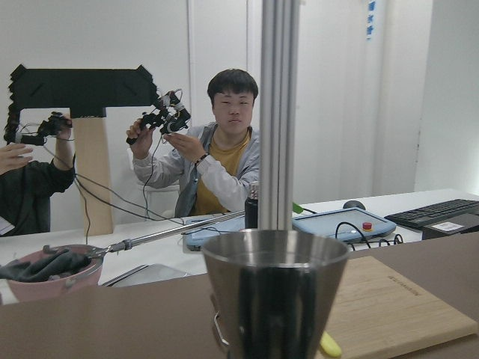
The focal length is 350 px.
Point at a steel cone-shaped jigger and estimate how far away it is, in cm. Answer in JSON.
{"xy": [275, 280], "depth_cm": 17.8}
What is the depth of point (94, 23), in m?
2.217
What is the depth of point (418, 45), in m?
2.229
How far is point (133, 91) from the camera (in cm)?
113.6
